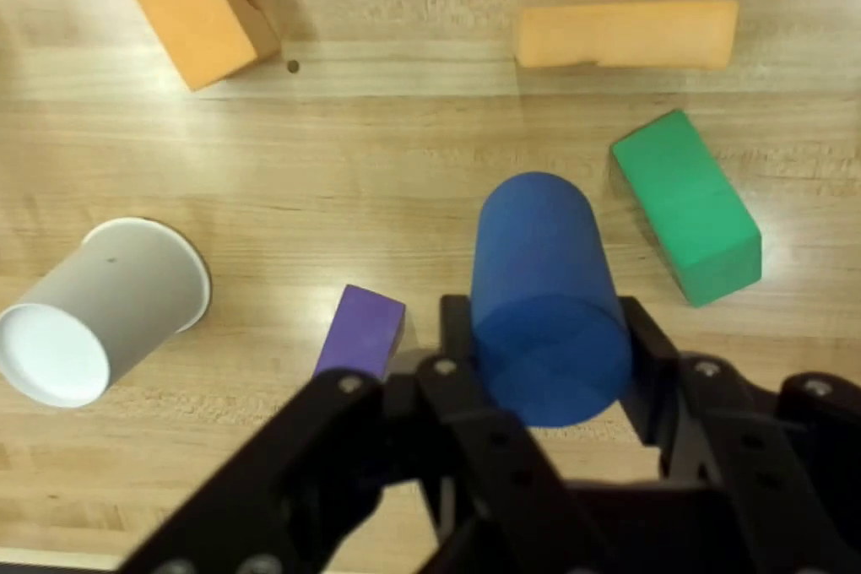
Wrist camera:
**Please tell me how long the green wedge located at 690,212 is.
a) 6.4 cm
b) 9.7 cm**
b) 9.7 cm

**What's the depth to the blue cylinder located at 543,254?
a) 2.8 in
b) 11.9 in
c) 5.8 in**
c) 5.8 in

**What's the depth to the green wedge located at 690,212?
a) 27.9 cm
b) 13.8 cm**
a) 27.9 cm

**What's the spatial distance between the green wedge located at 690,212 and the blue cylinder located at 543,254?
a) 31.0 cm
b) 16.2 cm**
b) 16.2 cm

